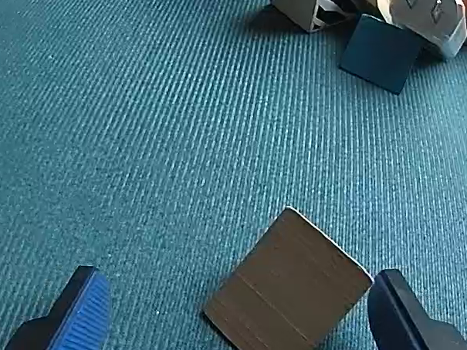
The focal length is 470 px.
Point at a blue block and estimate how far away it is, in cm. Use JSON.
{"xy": [379, 52], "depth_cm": 19.1}
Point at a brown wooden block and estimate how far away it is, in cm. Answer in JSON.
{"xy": [289, 293], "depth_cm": 11.2}
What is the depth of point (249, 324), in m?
0.12
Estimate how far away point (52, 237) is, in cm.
13.3
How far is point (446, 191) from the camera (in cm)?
16.0
